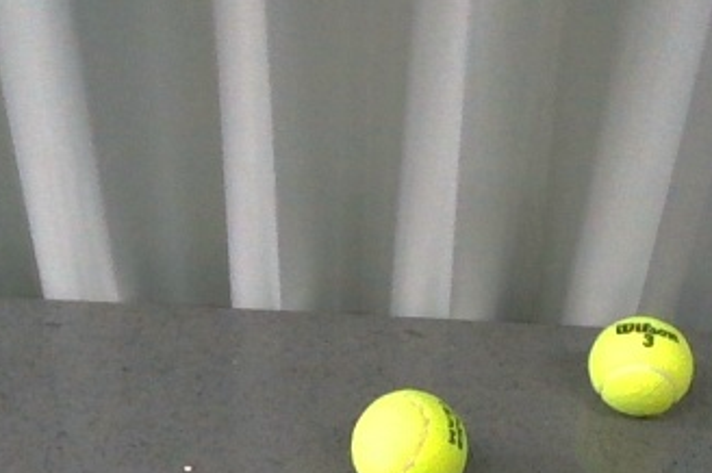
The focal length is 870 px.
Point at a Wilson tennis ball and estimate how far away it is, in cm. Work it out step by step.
Pixel: (639, 359)
Opposite edges: (589, 366), (693, 366)
Apparent span = 693 − 589 = 104 px
True span ≈ 6.8 cm
Distance = focal length × true span / apparent span = 870 × 6.8 / 104 = 56.9 cm
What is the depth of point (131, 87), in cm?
63.6
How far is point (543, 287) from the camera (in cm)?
72.2
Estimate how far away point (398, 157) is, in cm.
65.1
